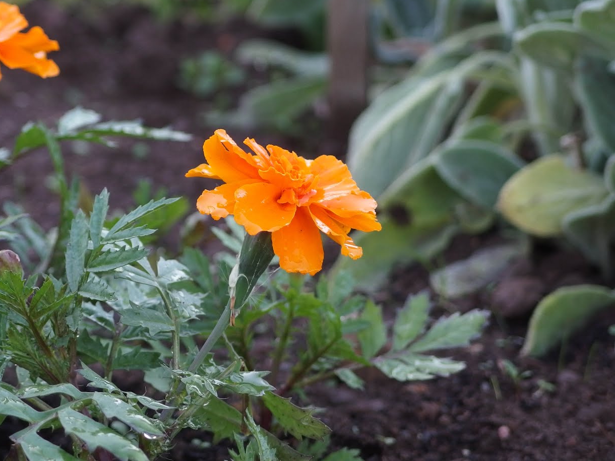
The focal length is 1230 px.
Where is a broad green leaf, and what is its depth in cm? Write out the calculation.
Position in the image: (401, 129)
Opposite edges: (355, 179), (456, 72)
Span in pixels = √((456 - 355)² + (179 - 72)²) = 147 px
Real span ≈ 6.1 cm
Depth = focal length · real span / span in pixels = 1230 · 6.1 / 147 = 51.0 cm
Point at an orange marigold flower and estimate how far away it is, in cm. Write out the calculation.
Position in the image: (286, 199)
Opposite edges: (202, 163), (378, 229)
Span in pixels = √((378 - 202)² + (229 - 163)²) = 188 px
Real span ≈ 4.5 cm
Depth = focal length · real span / span in pixels = 1230 · 4.5 / 188 = 29.4 cm
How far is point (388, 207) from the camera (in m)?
0.488
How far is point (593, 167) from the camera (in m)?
0.471
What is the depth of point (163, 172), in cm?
57.9
